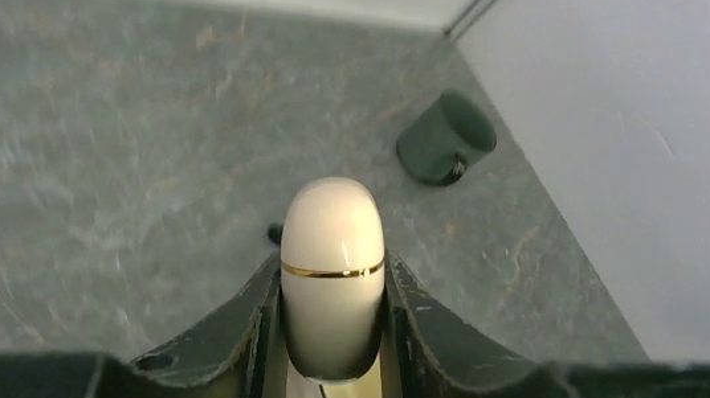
1. How long is the seated white earbud at pixel (331, 242) physically?
A ruler laid along the seated white earbud at pixel (331, 242) would read about 4.7 cm.
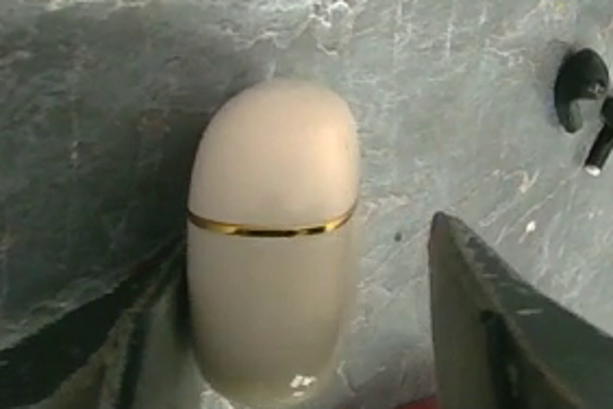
2. How long is the cream charging case at pixel (277, 177) physically?
A ruler laid along the cream charging case at pixel (277, 177) would read about 4.9 cm.
